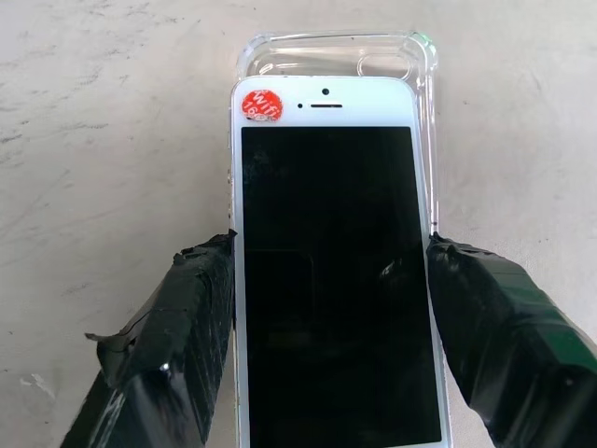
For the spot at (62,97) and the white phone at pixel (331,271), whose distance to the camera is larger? The spot at (62,97)
